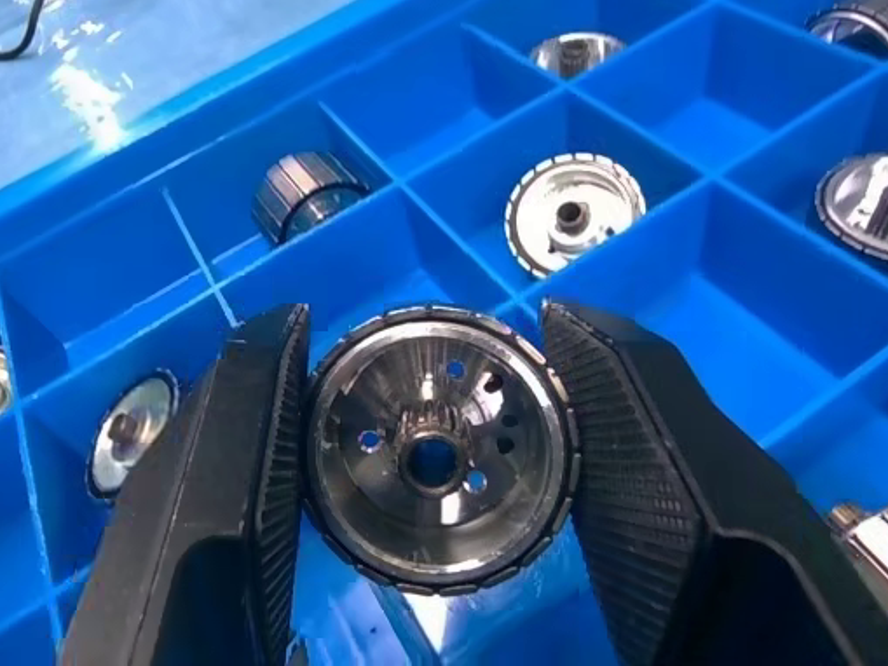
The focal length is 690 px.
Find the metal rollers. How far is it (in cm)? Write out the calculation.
Position in the image: (438, 452)
Edges: (441, 305), (441, 591)
Size in pixels = 591 − 305 = 286 px
Real size ≈ 3.4 cm
Depth = focal length × real size ÷ size in pixels = 690 × 3.4 ÷ 286 = 8.2 cm
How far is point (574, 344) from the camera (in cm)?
8.7
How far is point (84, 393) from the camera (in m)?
0.172
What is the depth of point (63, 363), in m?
0.205
